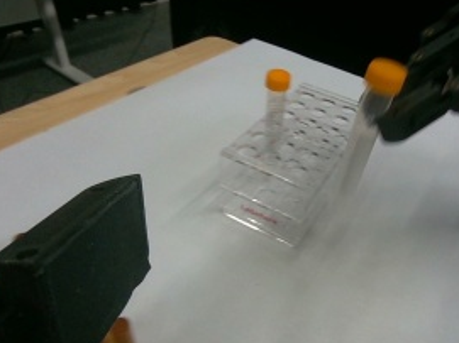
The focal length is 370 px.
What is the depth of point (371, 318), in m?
0.282
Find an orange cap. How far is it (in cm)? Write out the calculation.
Position in the image: (387, 73)
Endpoints: (366, 70), (403, 82)
Span in pixels = sqrt((403 - 366)^2 + (82 - 70)^2) = 39 px
Physical span ≈ 2.1 cm
Distance = focal length * physical span / span in pixels = 370 * 2.1 / 39 = 19.9 cm
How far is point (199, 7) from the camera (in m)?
1.473
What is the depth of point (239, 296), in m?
0.284
